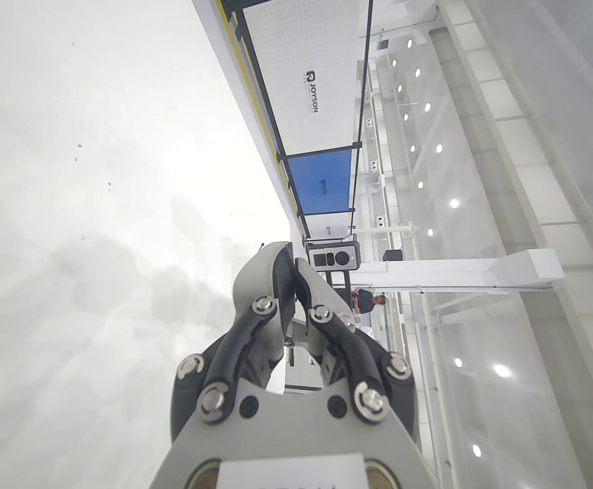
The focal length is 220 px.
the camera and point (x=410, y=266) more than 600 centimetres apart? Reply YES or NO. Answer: NO
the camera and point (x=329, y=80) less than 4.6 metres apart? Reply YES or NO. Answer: YES
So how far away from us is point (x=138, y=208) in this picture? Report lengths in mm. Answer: Close to 196 millimetres.
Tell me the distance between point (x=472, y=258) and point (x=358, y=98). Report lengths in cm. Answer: About 303.9 centimetres.
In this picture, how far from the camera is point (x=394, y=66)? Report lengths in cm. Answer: About 476.1 centimetres from the camera.
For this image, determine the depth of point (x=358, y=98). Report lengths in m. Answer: I'd say 1.982 metres.
